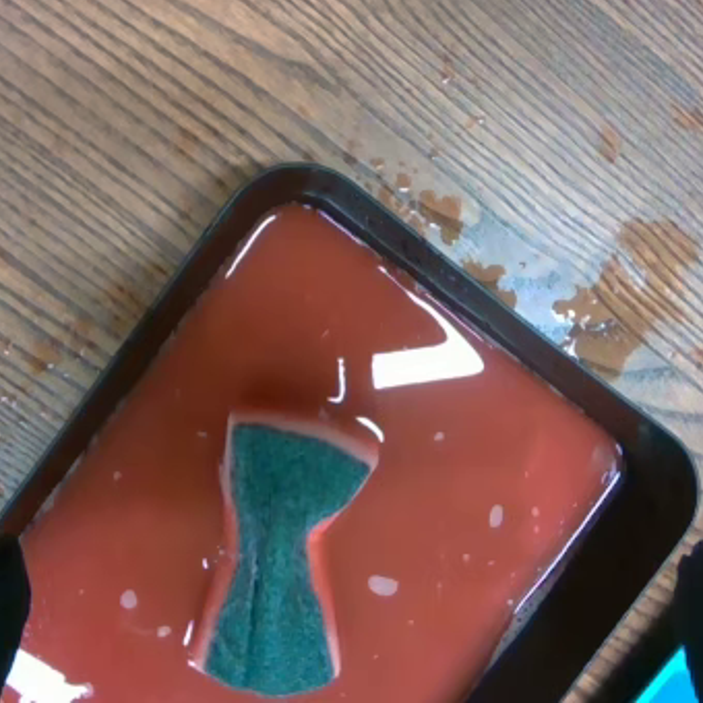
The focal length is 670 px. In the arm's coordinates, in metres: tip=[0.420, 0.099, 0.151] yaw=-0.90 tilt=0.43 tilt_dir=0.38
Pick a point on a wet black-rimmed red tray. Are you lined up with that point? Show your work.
Wet black-rimmed red tray: at (615, 557)
Where the gripper would land: (295, 402)
Offset right in the image ≈ 0.120 m
Offset up in the image ≈ -0.058 m
Image right, in the arm's axes = (cos(yaw), sin(yaw)) = (cos(-0.90), sin(-0.90)) = (0.622, -0.783)
Image up, in the arm's axes = (-sin(yaw), cos(yaw)) = (0.783, 0.622)
Move = offset right * image right + offset up * image up = 0.120 * (0.622, -0.783) + (-0.058) * (0.783, 0.622) = (0.029, -0.130) m
New position = tip + move = (0.420, 0.099) + (0.029, -0.130) = (0.449, -0.031) m
Distance to move = sqrt(0.029^2 + (-0.130)^2) = 0.133 m
Lined up (within 0.02 m)? 0.133 >= 0.02, so no
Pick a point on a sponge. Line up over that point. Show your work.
Sponge: at (298, 466)
Where the gripper would land: (295, 402)
Offset right in the image ≈ -0.001 m
Offset up in the image ≈ -0.017 m
Image right, in the arm's axes = (cos(yaw), sin(yaw)) = (cos(-0.90), sin(-0.90)) = (0.622, -0.783)
Image up, in the arm's axes = (-sin(yaw), cos(yaw)) = (0.783, 0.622)
Move = offset right * image right + offset up * image up = -0.001 * (0.622, -0.783) + (-0.017) * (0.783, 0.622) = (-0.014, -0.010) m
New position = tip + move = (0.420, 0.099) + (-0.014, -0.010) = (0.406, 0.089) m
Distance to move = sqrt((-0.014)^2 + (-0.010)^2) = 0.017 m
Lined up before the move (within 0.02 m)? 0.017 < 0.02, so yes
